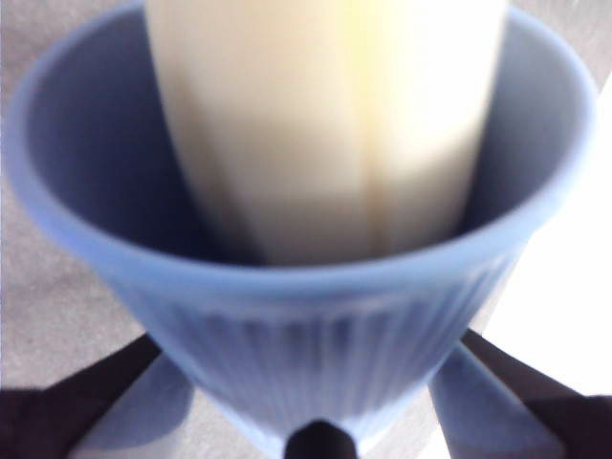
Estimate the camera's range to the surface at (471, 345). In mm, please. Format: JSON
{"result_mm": 103}
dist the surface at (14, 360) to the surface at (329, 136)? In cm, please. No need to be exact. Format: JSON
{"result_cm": 16}
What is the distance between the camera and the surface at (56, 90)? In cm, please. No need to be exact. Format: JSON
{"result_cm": 7}
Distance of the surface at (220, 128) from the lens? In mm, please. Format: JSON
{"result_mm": 95}
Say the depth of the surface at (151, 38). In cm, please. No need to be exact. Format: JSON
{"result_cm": 9}
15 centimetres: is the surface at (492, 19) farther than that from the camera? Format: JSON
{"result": false}
